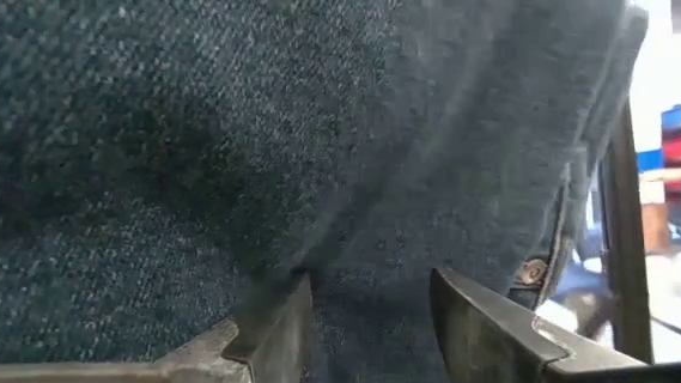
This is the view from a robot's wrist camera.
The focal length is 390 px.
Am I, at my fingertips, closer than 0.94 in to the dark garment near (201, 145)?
no
